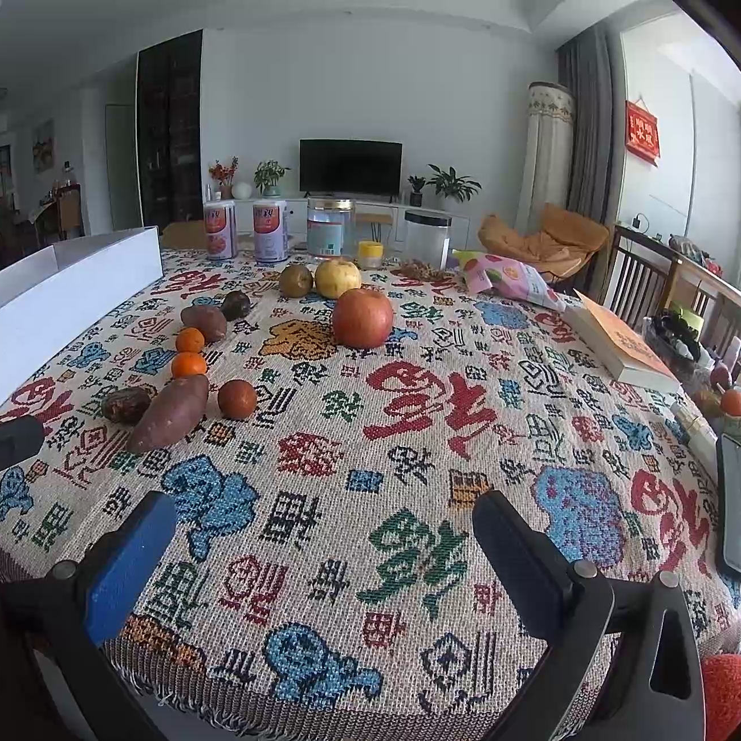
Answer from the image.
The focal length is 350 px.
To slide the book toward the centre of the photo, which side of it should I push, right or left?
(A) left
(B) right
(B)
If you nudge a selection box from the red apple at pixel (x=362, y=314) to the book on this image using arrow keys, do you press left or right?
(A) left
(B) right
(B)
